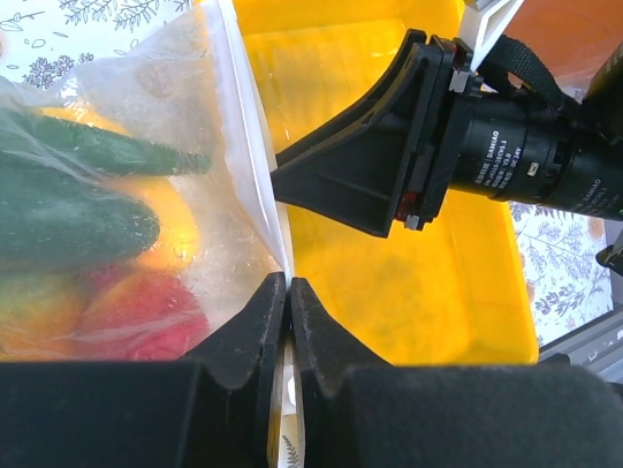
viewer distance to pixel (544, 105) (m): 0.227
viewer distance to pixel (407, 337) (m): 0.435
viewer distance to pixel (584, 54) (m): 0.433
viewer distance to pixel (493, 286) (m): 0.450
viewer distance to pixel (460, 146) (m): 0.226
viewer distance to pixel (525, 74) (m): 0.218
